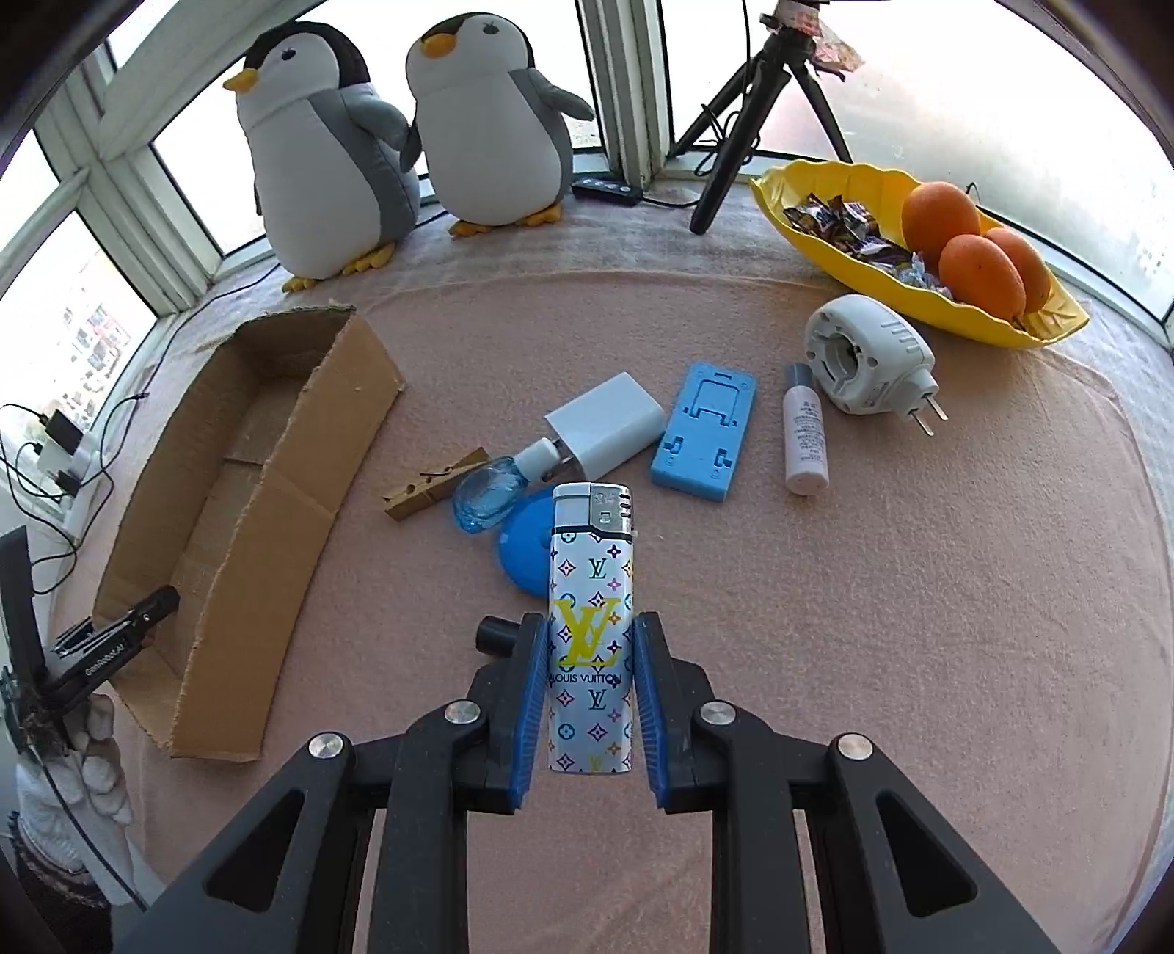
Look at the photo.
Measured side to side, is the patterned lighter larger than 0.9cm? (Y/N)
Y

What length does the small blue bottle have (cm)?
5.6

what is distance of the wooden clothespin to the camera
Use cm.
21.4

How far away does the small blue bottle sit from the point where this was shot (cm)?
19.9

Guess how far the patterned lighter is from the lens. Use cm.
11.0

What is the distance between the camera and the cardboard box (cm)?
25.1

